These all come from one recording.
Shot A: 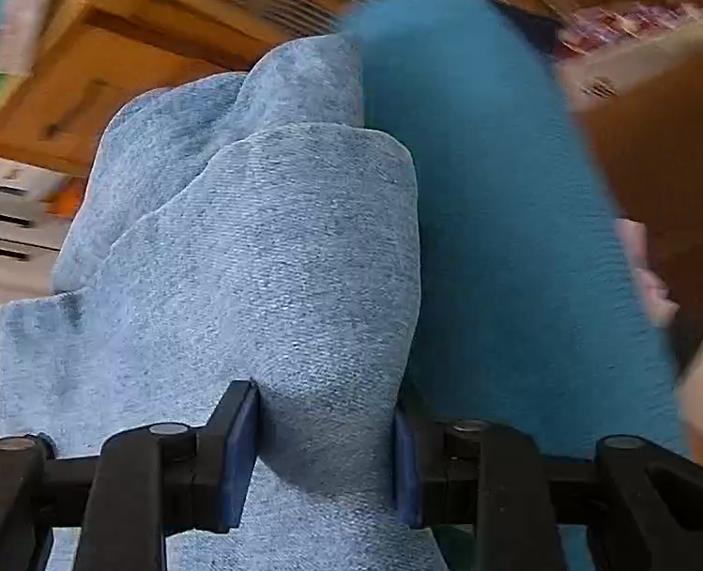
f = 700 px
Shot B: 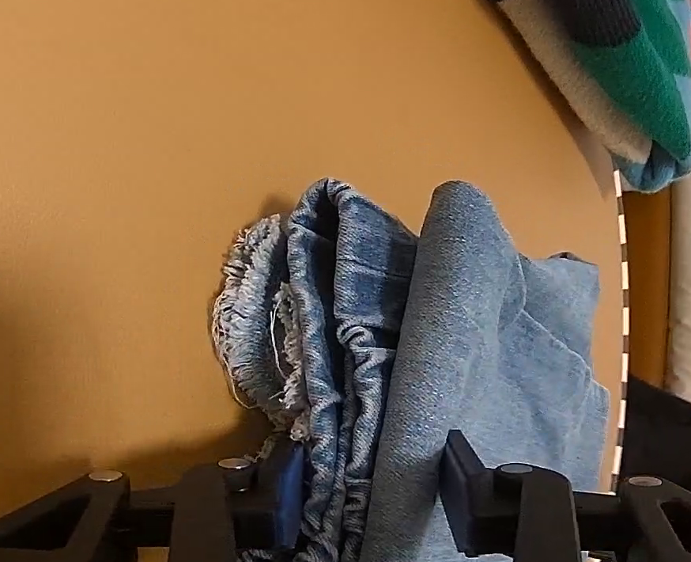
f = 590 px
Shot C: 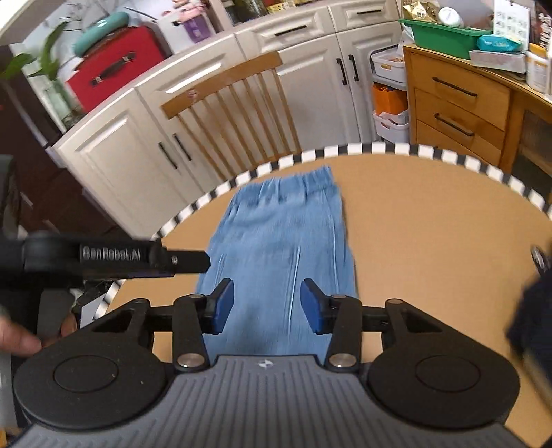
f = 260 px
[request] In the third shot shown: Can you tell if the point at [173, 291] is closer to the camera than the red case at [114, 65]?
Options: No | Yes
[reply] Yes
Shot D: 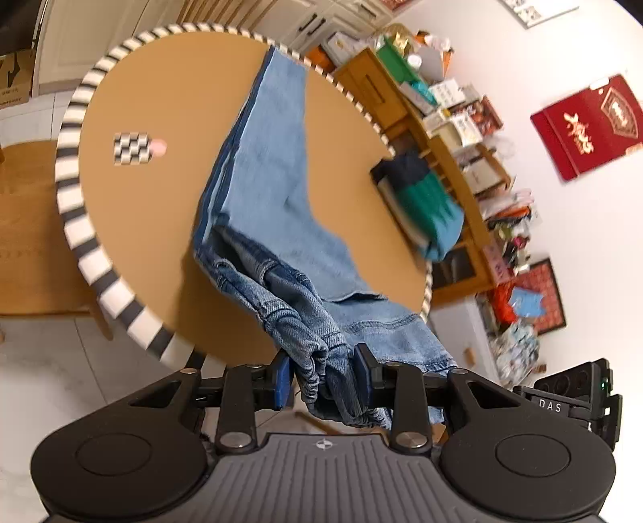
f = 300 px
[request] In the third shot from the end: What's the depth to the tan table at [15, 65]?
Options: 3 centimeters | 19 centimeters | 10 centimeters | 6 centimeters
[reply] 10 centimeters
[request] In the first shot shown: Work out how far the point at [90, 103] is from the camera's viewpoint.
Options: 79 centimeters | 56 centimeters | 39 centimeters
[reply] 79 centimeters
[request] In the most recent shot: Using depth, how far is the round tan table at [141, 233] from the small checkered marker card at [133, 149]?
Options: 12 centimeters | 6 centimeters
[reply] 12 centimeters
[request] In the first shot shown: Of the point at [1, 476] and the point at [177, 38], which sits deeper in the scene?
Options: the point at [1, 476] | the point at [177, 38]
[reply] the point at [177, 38]
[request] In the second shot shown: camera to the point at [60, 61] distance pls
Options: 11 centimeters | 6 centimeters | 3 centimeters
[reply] 11 centimeters
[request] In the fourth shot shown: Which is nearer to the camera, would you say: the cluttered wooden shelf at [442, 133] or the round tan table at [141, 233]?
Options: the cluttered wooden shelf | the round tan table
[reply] the round tan table
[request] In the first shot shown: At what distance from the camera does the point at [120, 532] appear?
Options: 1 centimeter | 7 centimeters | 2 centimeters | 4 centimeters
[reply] 7 centimeters
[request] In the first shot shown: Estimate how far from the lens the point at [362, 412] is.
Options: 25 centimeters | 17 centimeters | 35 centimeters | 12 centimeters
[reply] 12 centimeters
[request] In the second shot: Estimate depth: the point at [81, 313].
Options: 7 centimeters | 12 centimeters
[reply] 12 centimeters
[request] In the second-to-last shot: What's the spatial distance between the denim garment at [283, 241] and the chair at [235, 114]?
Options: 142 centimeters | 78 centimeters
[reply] 78 centimeters
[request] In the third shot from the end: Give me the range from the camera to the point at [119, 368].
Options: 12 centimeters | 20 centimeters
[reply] 12 centimeters
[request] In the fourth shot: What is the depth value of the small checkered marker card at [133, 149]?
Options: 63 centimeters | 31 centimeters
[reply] 31 centimeters
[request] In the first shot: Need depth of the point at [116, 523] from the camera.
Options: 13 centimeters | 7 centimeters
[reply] 7 centimeters
